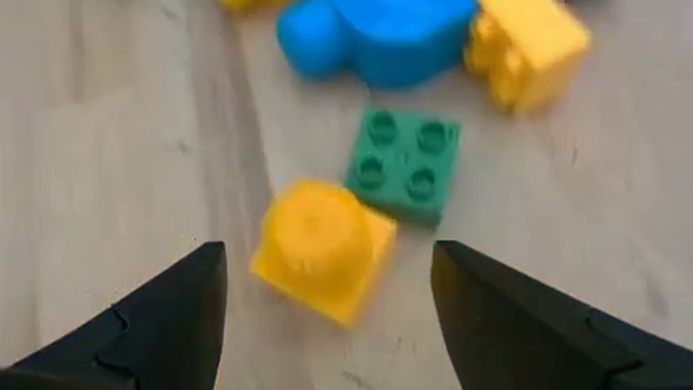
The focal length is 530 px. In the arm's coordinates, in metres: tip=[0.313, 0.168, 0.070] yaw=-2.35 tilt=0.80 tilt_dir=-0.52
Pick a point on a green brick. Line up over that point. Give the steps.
Green brick: pixel (405, 160)
Where the gripper would land: (345, 282)
Gap right in the image ≈ 0.017 m
Gap up in the image ≈ 0.042 m
Image right, in the arm's axes = (cos(yaw), sin(yaw)) = (cos(-2.35), sin(-2.35)) = (-0.703, -0.711)
Image up, in the arm's axes = (-sin(yaw), cos(yaw)) = (0.711, -0.703)
Move = gap right × image right + gap up × image up = 0.017 × (-0.703, -0.711) + 0.042 × (0.711, -0.703) = (0.018, -0.042) m
Target = tip + move = (0.313, 0.168) + (0.018, -0.042) = (0.331, 0.126) m
Distance to move = √(0.018² + (-0.042)²) = 0.046 m
Lined up before the move (within 0.02 m)? 0.046 ≥ 0.02, so no
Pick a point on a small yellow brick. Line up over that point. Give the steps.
Small yellow brick: pixel (321, 250)
Where the gripper would land: (345, 282)
Gap right in the image ≈ -0.004 m
Gap up in the image ≈ 0.006 m
Image right, in the arm's axes = (cos(yaw), sin(yaw)) = (cos(-2.35), sin(-2.35)) = (-0.703, -0.711)
Image up, in the arm's axes = (-sin(yaw), cos(yaw)) = (0.711, -0.703)
Move = gap right × image right + gap up × image up = -0.004 × (-0.703, -0.711) + 0.006 × (0.711, -0.703) = (0.007, -0.001) m
Target = tip + move = (0.313, 0.168) + (0.007, -0.001) = (0.320, 0.167) m
Distance to move = √(0.007² + (-0.001)²) = 0.007 m
Lined up before the move (within 0.02 m)? 0.007 < 0.02, so yes
